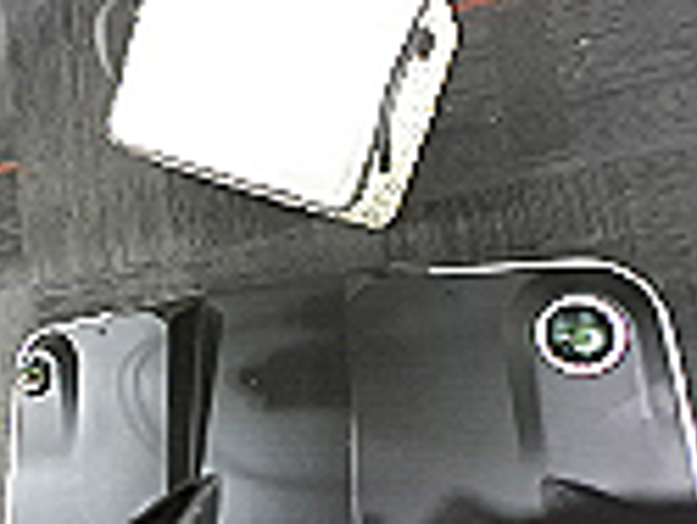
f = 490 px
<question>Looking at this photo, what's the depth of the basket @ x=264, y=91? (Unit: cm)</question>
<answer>56.2 cm</answer>
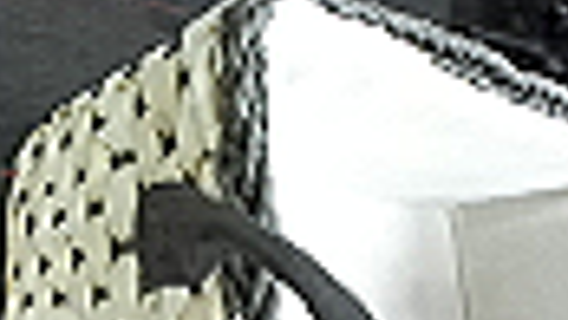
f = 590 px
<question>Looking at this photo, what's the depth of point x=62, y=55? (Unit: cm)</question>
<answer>94.2 cm</answer>
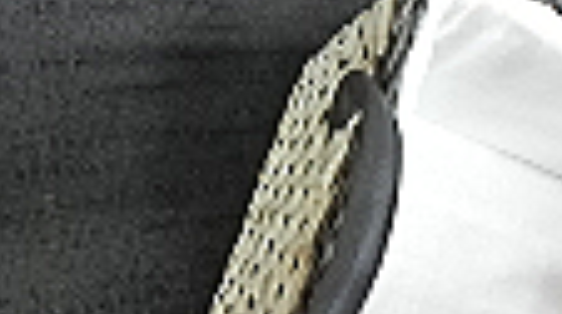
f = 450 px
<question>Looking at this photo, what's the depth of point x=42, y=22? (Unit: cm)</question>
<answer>32.0 cm</answer>
